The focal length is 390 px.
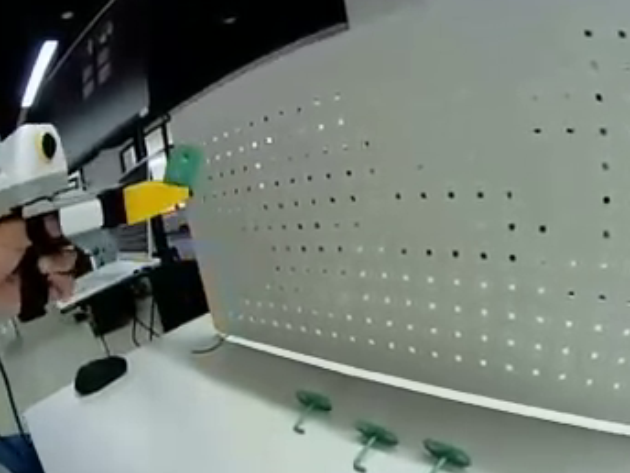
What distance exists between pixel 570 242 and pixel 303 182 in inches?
10.73

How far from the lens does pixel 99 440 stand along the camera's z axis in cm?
36.9

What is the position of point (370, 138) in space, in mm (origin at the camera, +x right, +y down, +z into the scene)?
(50, -93, 354)

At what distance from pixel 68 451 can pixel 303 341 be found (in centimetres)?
34.1

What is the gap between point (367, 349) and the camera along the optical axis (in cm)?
41.5

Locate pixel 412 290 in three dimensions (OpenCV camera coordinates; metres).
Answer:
(0.094, 0.050, 0.360)

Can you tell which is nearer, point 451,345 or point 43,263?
point 43,263

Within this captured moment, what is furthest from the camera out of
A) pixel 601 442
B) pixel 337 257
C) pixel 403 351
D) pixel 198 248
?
pixel 198 248

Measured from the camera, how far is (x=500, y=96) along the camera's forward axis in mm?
267

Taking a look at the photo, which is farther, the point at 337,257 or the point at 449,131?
the point at 337,257

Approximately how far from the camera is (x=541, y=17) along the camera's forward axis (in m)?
0.227

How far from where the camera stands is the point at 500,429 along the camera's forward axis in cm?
28.8

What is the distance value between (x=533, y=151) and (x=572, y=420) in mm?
241

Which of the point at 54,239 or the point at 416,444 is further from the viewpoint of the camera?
the point at 416,444

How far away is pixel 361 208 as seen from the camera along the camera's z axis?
37.8 centimetres

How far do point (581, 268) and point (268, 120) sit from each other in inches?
13.81

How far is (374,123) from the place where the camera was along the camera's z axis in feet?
1.139

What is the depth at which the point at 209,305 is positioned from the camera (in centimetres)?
62.0

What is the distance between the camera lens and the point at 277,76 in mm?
408

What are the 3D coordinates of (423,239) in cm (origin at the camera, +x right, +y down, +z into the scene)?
(9.7, 0.1, 34.1)

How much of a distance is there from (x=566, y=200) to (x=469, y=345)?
16.3 centimetres

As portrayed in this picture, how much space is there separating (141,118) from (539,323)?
2.419 ft

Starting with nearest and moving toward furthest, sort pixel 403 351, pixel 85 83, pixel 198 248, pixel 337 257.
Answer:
pixel 403 351
pixel 337 257
pixel 198 248
pixel 85 83
